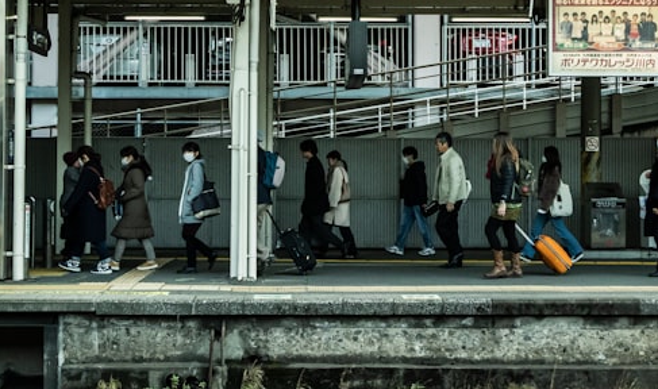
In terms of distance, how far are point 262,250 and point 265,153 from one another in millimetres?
1477

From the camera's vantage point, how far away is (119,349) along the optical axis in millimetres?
9619

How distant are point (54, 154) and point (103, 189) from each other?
398 centimetres

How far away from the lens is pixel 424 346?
957cm

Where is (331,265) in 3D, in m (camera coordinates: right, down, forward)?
(0.04, 0.96, 13.76)

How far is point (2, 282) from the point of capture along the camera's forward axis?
1113 cm

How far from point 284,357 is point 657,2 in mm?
5871

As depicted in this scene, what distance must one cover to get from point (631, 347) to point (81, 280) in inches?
235

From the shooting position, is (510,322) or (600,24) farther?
(600,24)

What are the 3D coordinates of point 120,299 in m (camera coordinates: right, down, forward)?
(-1.97, 0.99, 9.65)

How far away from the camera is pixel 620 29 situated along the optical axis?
37.6 ft

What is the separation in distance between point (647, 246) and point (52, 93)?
42.8 ft

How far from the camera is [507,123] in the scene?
58.3 ft

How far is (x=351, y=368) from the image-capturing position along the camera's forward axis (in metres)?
9.56

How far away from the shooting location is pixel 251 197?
37.0 ft

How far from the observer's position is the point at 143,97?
21.6 metres

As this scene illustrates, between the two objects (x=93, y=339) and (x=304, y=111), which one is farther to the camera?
(x=304, y=111)

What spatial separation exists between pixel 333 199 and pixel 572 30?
460cm

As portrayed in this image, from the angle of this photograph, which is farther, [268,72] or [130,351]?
[268,72]

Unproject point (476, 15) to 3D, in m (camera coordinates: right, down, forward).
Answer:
(2.27, -2.76, 15.60)

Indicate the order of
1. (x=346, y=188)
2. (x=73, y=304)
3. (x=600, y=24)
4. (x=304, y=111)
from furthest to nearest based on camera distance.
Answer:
1. (x=304, y=111)
2. (x=346, y=188)
3. (x=600, y=24)
4. (x=73, y=304)

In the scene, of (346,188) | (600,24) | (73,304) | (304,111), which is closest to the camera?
(73,304)

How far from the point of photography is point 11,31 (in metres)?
11.9
